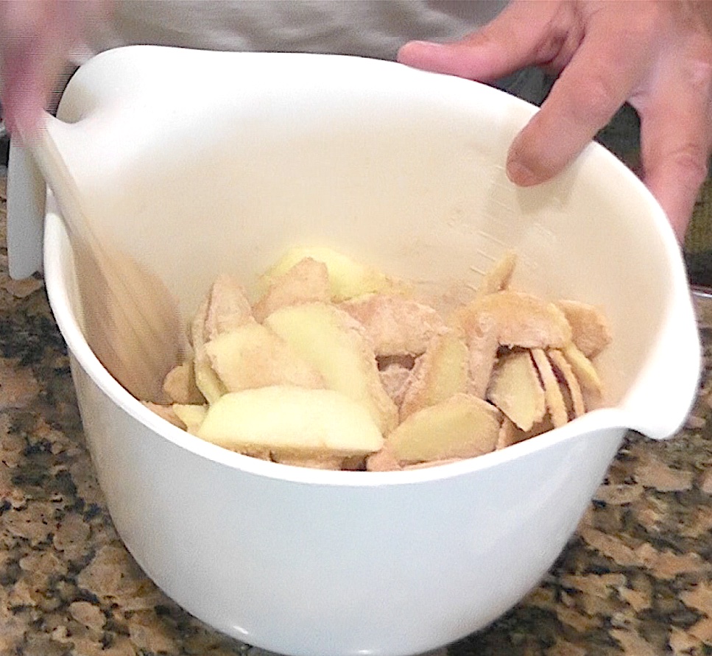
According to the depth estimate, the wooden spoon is six hundred fifty-six millimetres from the camera.
